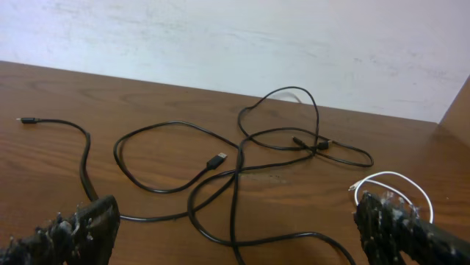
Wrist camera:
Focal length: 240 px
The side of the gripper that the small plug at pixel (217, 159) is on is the left.
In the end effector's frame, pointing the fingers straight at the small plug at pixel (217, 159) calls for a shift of 25 mm to the left and 123 mm down.
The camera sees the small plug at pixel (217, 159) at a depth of 373 mm.
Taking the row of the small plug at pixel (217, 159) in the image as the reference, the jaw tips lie below it.
